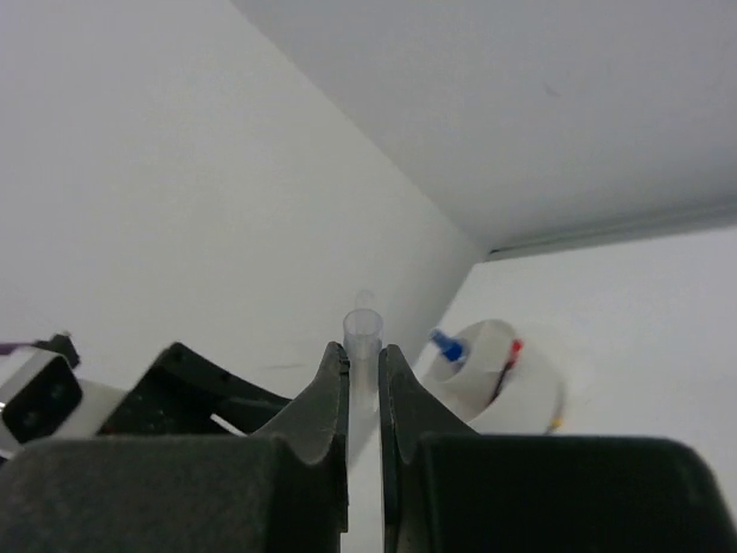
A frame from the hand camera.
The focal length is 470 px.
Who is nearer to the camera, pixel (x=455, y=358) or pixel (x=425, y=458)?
Pixel (x=425, y=458).
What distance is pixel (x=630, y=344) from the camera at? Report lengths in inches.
Around 19.3 in.
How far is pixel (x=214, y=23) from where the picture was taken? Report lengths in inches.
Roughly 30.3 in.
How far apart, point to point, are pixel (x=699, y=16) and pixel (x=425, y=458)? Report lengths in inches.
About 21.8 in, straight-line.
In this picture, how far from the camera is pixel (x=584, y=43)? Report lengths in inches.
Somewhere near 20.0 in.
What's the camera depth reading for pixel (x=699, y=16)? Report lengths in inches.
Pixel (x=699, y=16) sits about 16.8 in away.
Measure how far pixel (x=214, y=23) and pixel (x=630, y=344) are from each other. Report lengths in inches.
Approximately 30.5 in.
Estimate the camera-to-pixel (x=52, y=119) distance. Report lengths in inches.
Pixel (x=52, y=119) sits about 26.0 in away.
